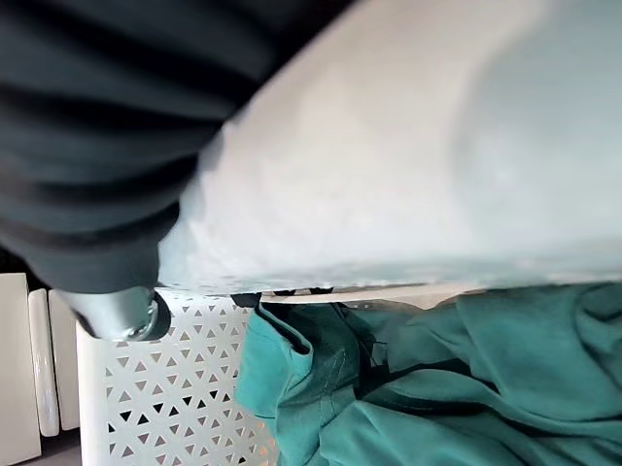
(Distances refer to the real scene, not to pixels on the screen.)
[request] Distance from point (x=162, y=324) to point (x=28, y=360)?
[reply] My estimate is 31.7 cm.
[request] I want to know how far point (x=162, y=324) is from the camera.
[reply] It's about 8.8 cm away.
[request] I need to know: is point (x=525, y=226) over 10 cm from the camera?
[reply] no
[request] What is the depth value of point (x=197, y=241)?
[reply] It's about 6.8 cm away.
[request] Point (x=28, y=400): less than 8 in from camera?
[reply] no
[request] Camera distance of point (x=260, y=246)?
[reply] The camera is 6.1 cm from point (x=260, y=246).
